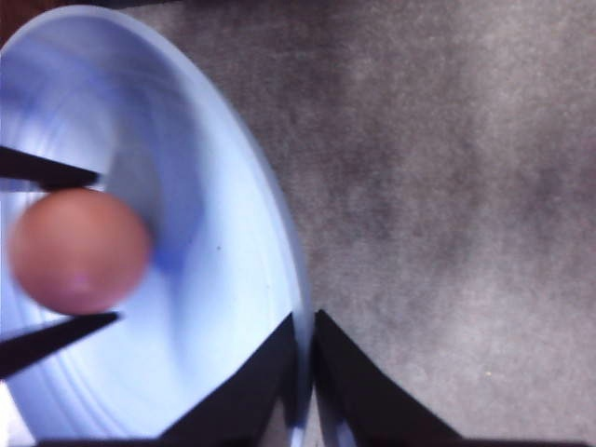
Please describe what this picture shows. The picture shows a pale bluish dish on a mottled grey surface, with a rounded reddish object and dark, pointed gripper parts in view.
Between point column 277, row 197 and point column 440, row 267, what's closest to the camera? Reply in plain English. Looking at point column 277, row 197 and point column 440, row 267, the camera sits closer to point column 277, row 197.
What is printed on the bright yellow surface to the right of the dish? The surface is grey, not bright yellow.
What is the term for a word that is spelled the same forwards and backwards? Such a word is called a palindrome.
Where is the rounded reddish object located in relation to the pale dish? The rounded reddish object is over the inside of the pale dish.
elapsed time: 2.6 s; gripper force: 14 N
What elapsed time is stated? The stated elapsed time is 2.6 s.
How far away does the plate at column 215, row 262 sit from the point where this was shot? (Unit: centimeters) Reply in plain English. The estimated depth of the plate at column 215, row 262 from the camera is 15.0 cm.
